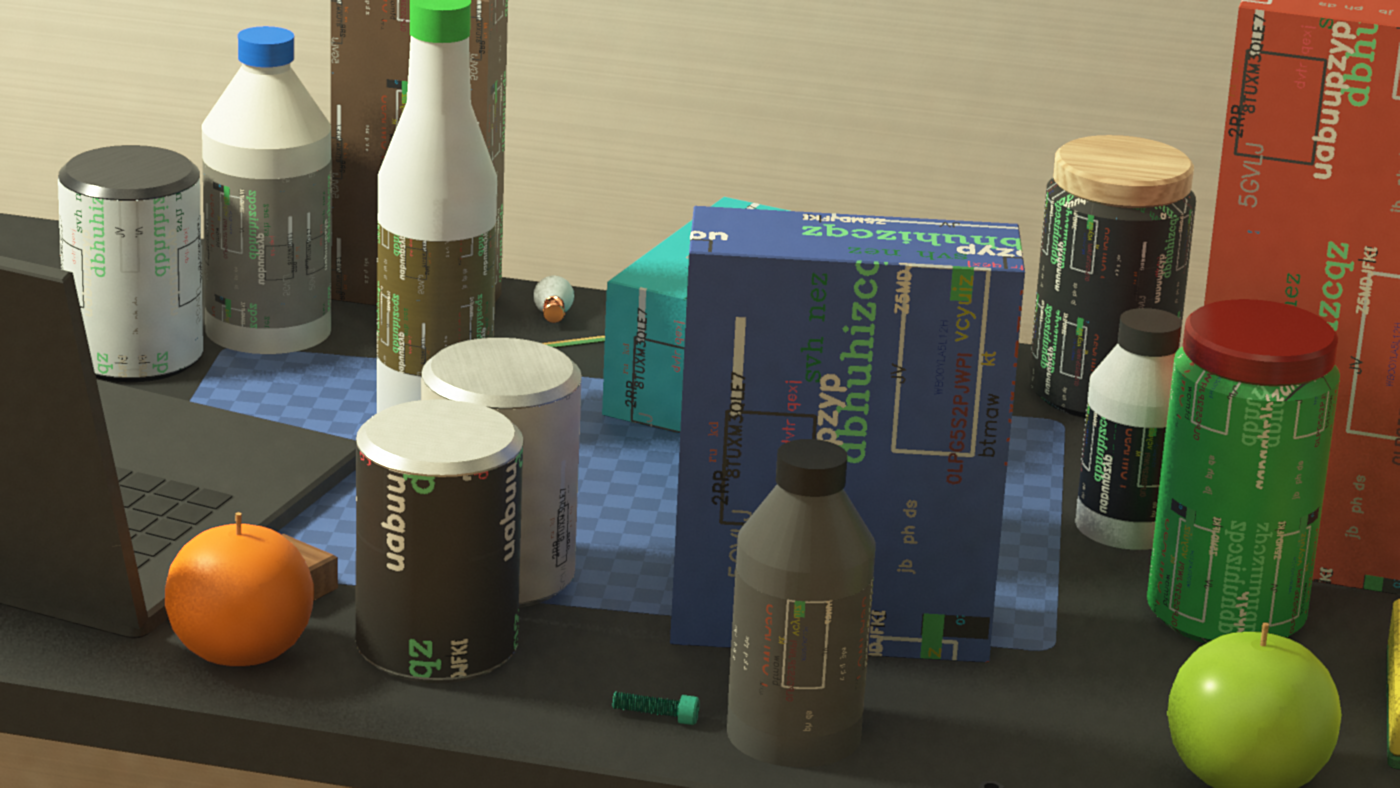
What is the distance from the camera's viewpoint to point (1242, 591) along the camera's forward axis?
1.55 metres

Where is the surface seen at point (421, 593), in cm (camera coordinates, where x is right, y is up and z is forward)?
(-12.3, -8.8, 148.5)

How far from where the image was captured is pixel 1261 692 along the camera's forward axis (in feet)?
4.64

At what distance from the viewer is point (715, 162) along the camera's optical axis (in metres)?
2.11

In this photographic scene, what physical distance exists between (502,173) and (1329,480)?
1.708 ft

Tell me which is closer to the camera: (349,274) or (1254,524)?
(1254,524)

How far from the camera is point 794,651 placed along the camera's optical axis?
143.2cm

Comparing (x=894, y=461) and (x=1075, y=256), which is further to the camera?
(x=1075, y=256)

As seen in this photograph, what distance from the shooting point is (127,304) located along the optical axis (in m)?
1.76

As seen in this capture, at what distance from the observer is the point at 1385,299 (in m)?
1.57

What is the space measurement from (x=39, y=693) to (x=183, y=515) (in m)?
0.15

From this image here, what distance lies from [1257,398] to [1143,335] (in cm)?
12.3

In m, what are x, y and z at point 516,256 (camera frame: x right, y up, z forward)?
(-0.118, 0.089, 2.168)

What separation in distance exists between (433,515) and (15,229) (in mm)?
602

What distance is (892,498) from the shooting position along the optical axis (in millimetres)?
1515

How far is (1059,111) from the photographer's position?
2.05m

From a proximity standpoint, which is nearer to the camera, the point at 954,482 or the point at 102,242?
the point at 954,482
